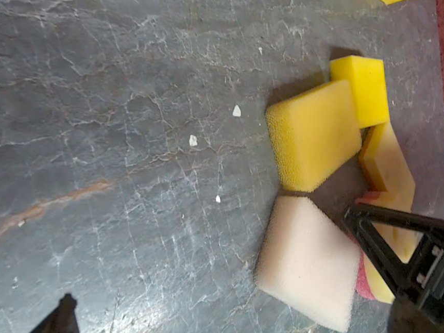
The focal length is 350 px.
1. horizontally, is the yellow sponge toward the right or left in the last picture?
right
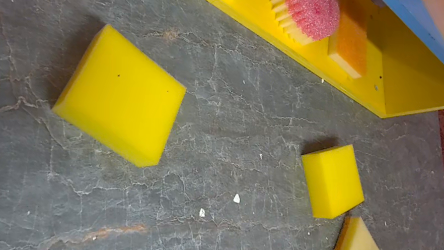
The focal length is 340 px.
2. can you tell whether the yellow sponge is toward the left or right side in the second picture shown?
left
